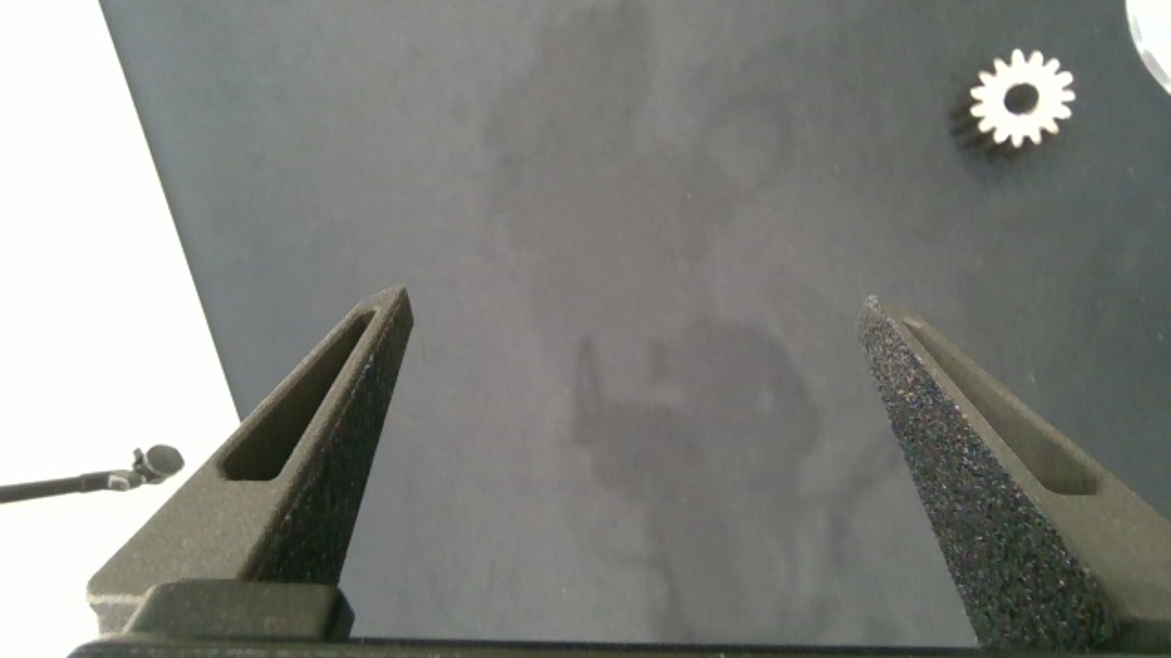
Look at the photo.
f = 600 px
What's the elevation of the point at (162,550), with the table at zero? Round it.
0.28 meters
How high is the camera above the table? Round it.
0.33 meters
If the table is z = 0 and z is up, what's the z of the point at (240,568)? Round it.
0.28 meters
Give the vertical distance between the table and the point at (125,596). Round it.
0.28 meters
